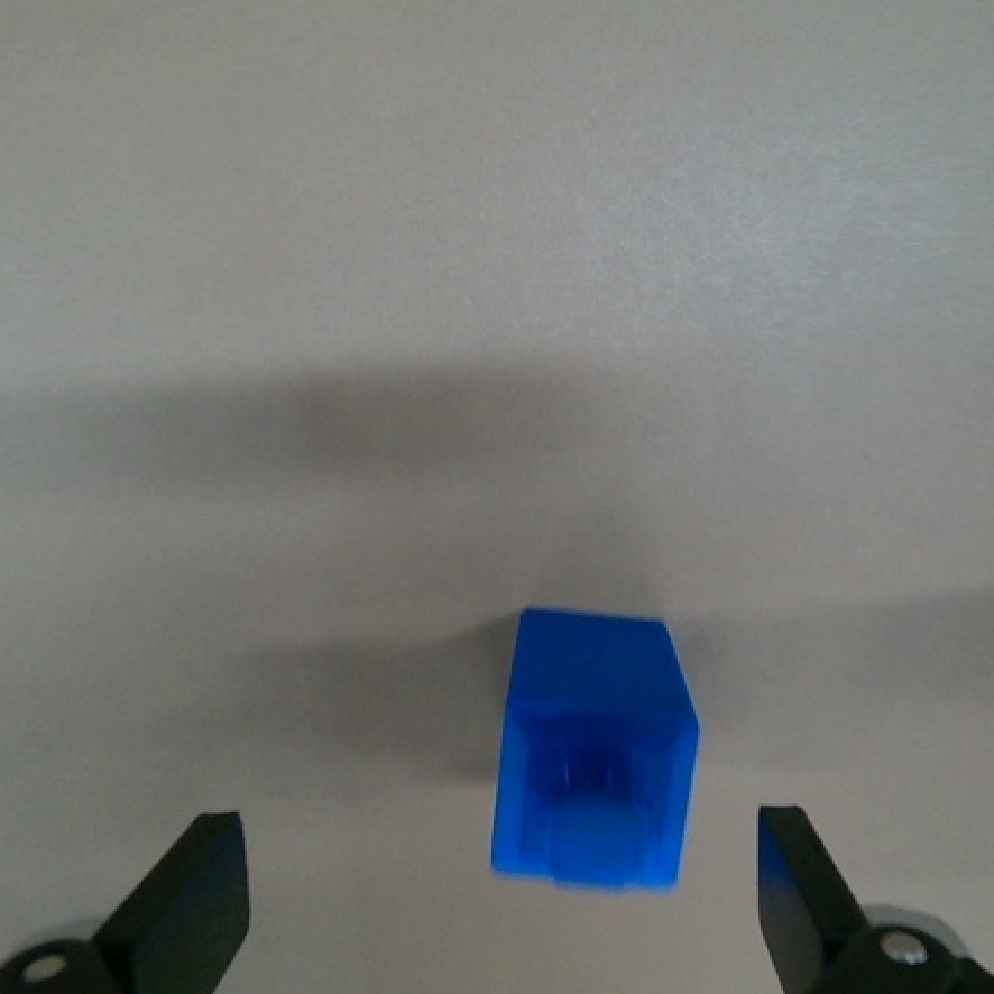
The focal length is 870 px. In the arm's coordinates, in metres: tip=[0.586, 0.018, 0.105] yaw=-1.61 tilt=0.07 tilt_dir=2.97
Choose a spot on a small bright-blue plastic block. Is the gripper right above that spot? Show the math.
Small bright-blue plastic block: at (602, 728)
Going straight down, the gripper lands at: (524, 698)
Offset right in the picture: about 0.017 m
Offset up in the picture: about -0.005 m
Picture right, in the arm's axes = (cos(yaw), sin(yaw)) = (cos(-1.61), sin(-1.61)) = (-0.039, -0.999)
Picture up, in the arm's axes = (-sin(yaw), cos(yaw)) = (0.999, -0.039)
Move = offset right * picture right + offset up * picture up = 0.017 * (-0.039, -0.999) + (-0.005) * (0.999, -0.039) = (-0.006, -0.017) m
Goal = tip + move = (0.586, 0.018) + (-0.006, -0.017) = (0.580, 0.001) m
Length of the move = sqrt((-0.006)^2 + (-0.017)^2) = 0.018 m
Lined up (within 0.02 m)? 0.018 < 0.02, so yes
